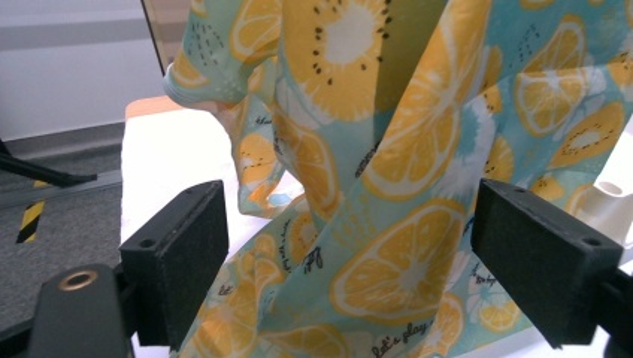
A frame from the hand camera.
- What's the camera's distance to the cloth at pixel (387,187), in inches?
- Close to 3.4 inches.
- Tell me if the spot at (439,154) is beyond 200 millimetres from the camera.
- no
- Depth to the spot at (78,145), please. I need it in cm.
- Somewhere near 138.6 centimetres.
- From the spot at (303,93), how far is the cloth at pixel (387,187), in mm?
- 40 millimetres
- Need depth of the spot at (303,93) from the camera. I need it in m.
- Looks like 0.101 metres.
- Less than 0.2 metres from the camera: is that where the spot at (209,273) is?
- yes
